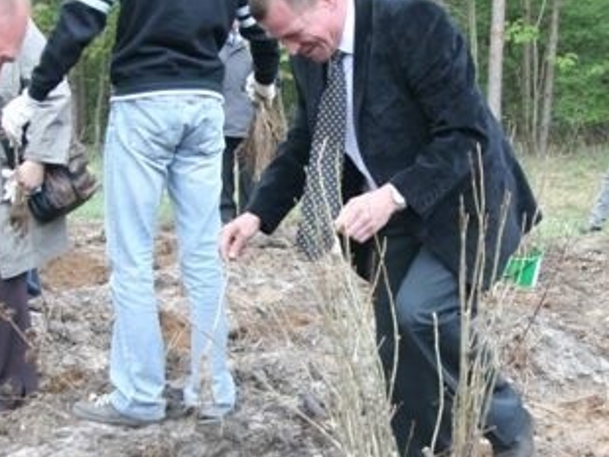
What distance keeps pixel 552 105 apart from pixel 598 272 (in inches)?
546

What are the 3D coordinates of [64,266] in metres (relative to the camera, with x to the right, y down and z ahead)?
(-1.41, 0.23, 7.20)

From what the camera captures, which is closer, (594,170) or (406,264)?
(406,264)

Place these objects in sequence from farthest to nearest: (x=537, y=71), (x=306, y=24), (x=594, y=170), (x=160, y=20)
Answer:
(x=537, y=71) > (x=594, y=170) > (x=160, y=20) > (x=306, y=24)

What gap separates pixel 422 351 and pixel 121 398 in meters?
1.45

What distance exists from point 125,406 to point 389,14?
189 centimetres

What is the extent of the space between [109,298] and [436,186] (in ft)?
10.9

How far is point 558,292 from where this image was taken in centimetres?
726

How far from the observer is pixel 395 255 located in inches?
144

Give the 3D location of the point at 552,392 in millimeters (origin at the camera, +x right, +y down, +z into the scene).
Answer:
(1132, 749, 5469)

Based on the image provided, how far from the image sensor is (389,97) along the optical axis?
3.51 m

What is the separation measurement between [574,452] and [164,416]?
61.3 inches

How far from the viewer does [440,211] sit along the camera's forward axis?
3509mm

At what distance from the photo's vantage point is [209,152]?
4.60 m

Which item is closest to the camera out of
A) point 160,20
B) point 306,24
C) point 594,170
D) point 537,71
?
point 306,24

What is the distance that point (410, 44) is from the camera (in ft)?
11.3

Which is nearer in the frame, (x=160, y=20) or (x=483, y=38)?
(x=160, y=20)

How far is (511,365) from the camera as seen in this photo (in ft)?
17.0

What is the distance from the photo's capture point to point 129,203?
175 inches

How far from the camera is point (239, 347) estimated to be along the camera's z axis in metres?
5.69

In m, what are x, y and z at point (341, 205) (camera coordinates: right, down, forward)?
(0.12, -0.07, 3.71)

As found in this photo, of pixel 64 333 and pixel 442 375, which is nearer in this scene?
pixel 442 375

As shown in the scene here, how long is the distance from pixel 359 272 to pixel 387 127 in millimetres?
510
